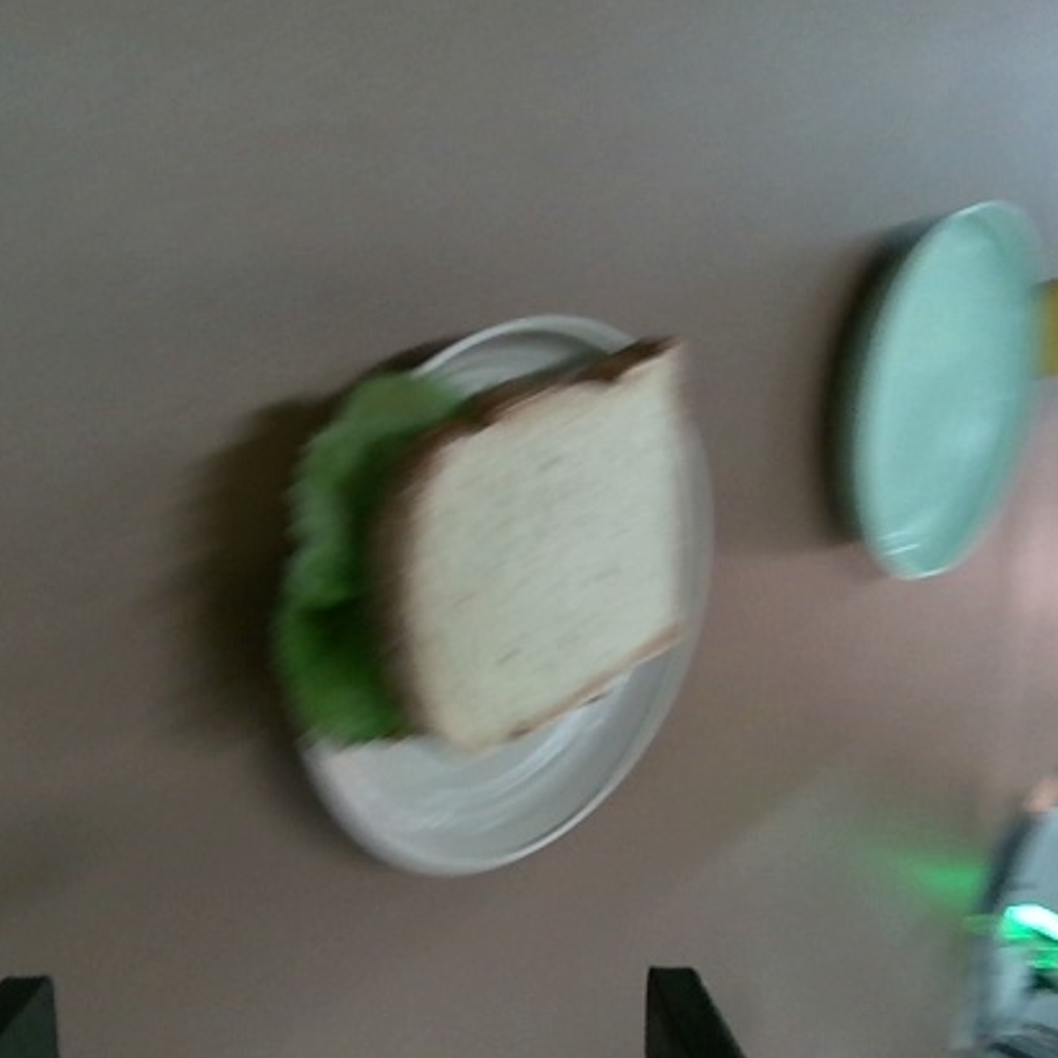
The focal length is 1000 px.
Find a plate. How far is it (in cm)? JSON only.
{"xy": [941, 376], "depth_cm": 57.1}
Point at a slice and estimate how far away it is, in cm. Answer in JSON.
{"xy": [530, 535], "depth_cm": 30.4}
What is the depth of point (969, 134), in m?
0.540
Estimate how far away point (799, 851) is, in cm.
59.4
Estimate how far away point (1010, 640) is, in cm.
75.3
